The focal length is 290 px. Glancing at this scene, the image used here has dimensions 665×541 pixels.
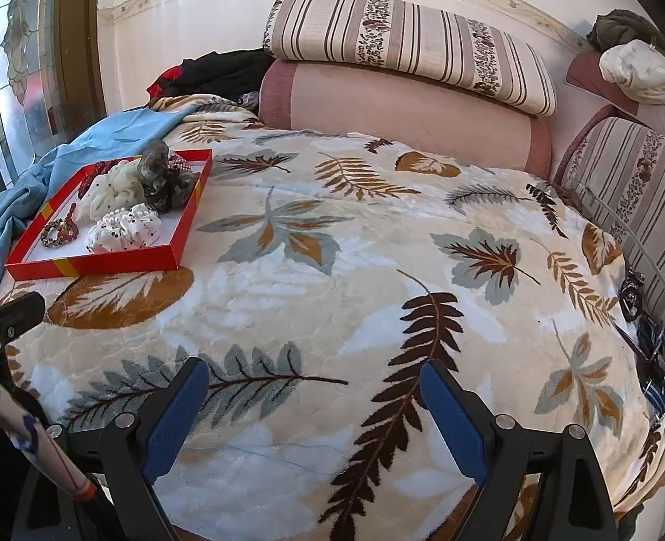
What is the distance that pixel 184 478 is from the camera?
12.6 cm

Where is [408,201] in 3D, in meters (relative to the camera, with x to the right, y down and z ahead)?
(0.110, -0.100, 0.394)

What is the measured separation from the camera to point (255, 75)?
662 mm

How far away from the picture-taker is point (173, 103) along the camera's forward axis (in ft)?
2.08

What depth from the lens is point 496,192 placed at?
1.558 feet

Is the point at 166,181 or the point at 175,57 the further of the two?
the point at 175,57

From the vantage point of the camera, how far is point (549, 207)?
0.47m

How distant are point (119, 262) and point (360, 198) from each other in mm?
307

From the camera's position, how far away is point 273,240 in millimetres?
299

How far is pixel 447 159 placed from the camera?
577mm

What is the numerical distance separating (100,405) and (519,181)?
79.7cm

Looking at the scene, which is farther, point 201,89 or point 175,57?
point 175,57

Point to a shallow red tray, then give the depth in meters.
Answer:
(92, 265), 0.214 meters

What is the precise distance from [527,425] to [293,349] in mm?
201

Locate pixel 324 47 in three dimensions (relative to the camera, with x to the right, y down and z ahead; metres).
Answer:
(-0.008, -0.506, 0.502)

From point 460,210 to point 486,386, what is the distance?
11.09 inches

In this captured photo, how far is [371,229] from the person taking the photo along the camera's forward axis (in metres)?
0.33

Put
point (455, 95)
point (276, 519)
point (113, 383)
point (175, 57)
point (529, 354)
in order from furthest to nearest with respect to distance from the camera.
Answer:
point (175, 57) → point (455, 95) → point (529, 354) → point (113, 383) → point (276, 519)
